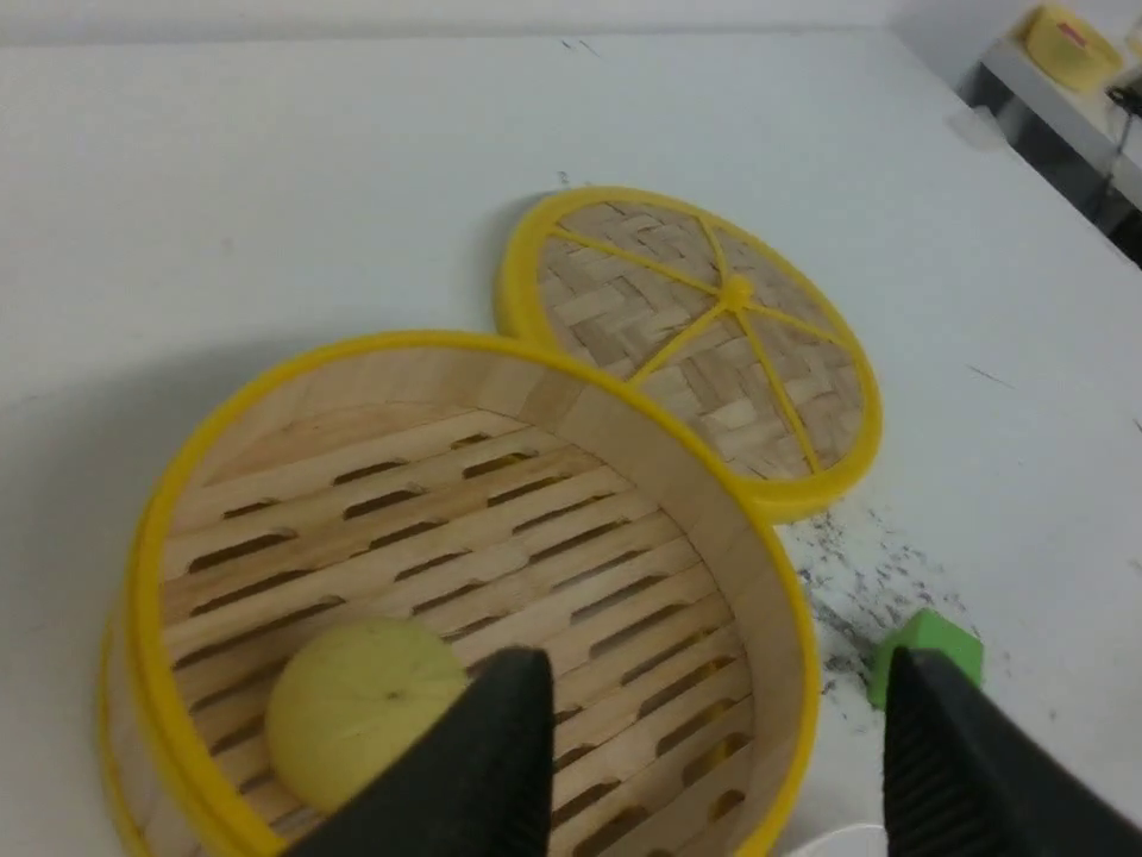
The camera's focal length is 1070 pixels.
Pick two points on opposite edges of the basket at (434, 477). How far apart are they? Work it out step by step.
Real span ≈ 21.9 cm
Edge pixels: (125, 594), (801, 594)
Apparent span = 801 - 125 = 676 px
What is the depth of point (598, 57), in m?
0.743
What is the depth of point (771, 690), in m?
0.373
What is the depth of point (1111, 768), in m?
0.513
